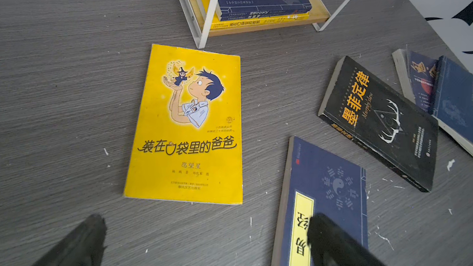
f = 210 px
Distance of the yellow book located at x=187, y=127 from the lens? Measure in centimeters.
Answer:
29.6
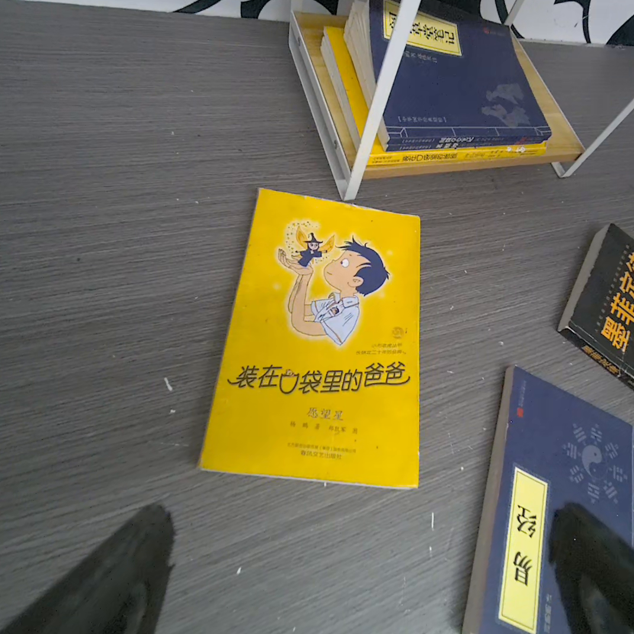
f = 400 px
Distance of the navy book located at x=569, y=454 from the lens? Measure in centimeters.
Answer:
32.4
